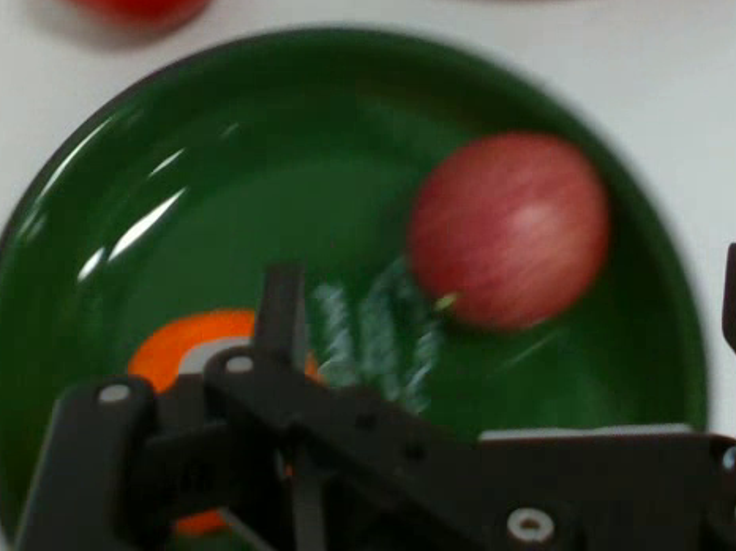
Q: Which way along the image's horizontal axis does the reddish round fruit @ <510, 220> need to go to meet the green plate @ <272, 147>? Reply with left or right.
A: left
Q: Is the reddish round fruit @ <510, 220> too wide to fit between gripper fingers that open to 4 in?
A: nope
